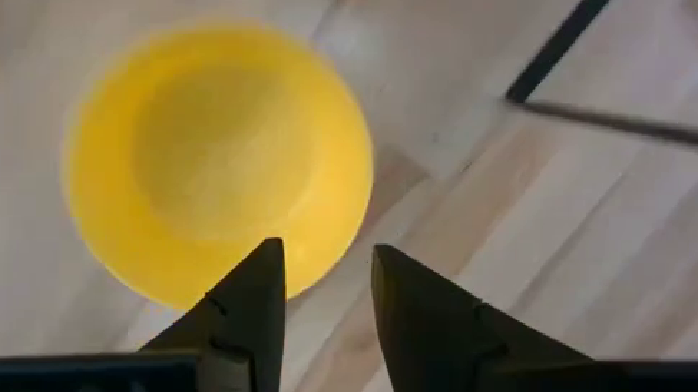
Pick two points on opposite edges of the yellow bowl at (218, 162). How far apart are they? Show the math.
Actual size ≈ 13.2 cm
Opposite edges: (68, 181), (370, 148)
Apparent size = √((370 - 68)² + (181 - 148)²) = 304 px
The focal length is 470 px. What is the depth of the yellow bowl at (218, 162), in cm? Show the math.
Distance = focal length × actual size / apparent size = 470 × 13.2 / 304 = 20.4 cm
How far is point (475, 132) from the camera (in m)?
0.243
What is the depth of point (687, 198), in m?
0.275
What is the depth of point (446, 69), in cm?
23.1
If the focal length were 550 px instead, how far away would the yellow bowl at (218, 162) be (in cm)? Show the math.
Distance = focal length × actual size / apparent size = 550 × 13.2 / 304 = 23.9 cm
